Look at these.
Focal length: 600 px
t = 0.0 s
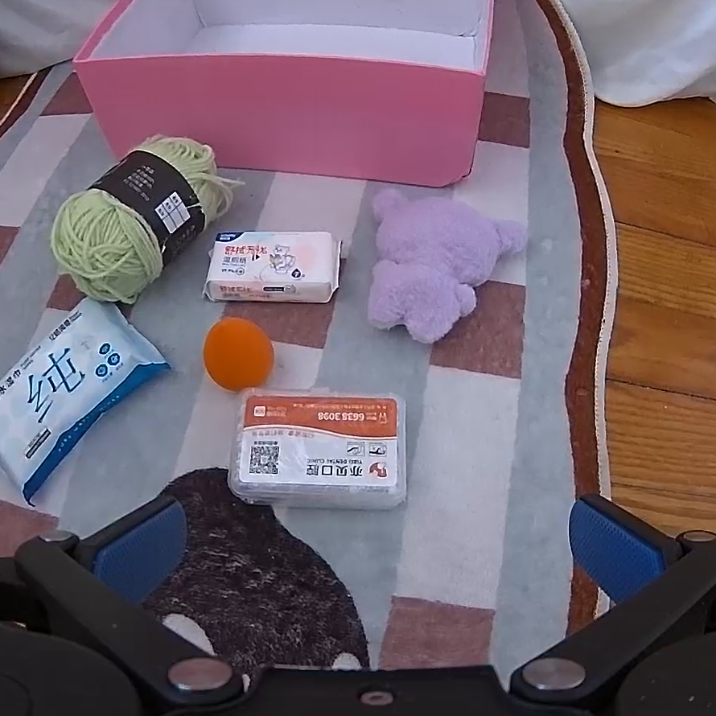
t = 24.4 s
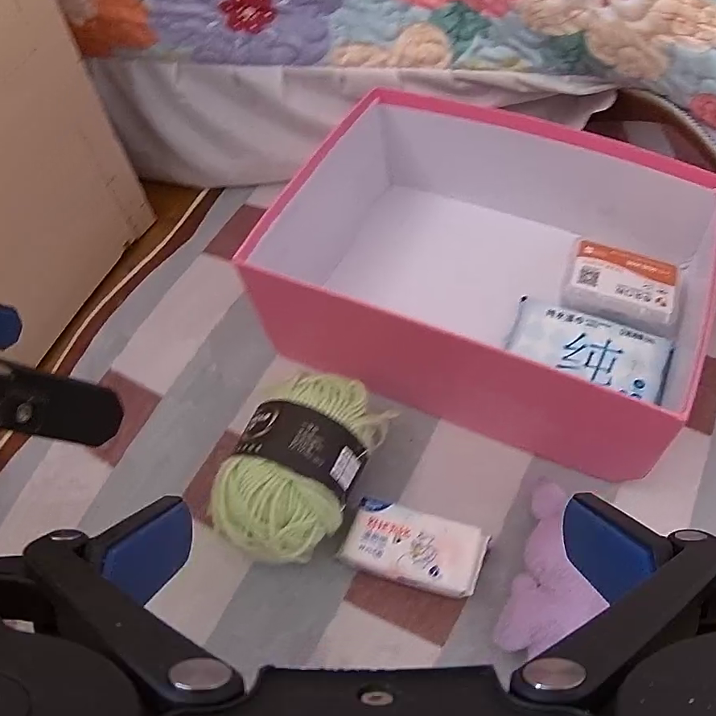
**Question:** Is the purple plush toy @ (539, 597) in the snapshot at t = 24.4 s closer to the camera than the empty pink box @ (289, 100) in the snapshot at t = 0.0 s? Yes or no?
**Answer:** Yes.

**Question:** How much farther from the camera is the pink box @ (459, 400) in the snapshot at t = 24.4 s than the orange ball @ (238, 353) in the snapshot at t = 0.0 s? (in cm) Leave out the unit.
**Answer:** 5.7

